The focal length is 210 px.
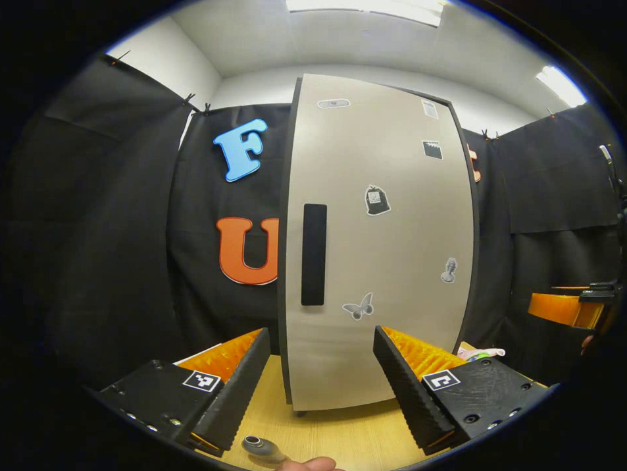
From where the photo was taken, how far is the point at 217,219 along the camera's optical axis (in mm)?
401

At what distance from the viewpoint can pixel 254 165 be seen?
41.9cm

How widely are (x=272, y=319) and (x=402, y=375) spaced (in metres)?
0.335

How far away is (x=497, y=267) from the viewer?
0.436 meters

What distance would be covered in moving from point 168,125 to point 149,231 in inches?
11.05

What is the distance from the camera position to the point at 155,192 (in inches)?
13.57

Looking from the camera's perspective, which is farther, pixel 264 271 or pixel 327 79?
pixel 264 271

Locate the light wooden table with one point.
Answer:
(335, 433)

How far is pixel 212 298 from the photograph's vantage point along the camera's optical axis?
382 millimetres

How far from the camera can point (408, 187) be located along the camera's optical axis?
0.172 metres

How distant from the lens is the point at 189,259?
1.269ft

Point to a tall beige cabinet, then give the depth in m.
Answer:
[377, 242], 0.168 m

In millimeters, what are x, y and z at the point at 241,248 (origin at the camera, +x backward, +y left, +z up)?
(-391, 141, -27)

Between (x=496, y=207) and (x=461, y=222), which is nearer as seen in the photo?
(x=461, y=222)

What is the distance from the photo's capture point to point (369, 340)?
0.547 ft

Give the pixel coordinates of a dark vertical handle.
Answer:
[314,254]

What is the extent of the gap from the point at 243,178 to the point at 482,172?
657 millimetres

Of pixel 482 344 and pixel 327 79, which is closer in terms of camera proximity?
pixel 327 79

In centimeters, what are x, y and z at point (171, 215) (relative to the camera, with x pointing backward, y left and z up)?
(-39.2, 31.9, 5.2)

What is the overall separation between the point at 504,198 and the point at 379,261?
2.088ft
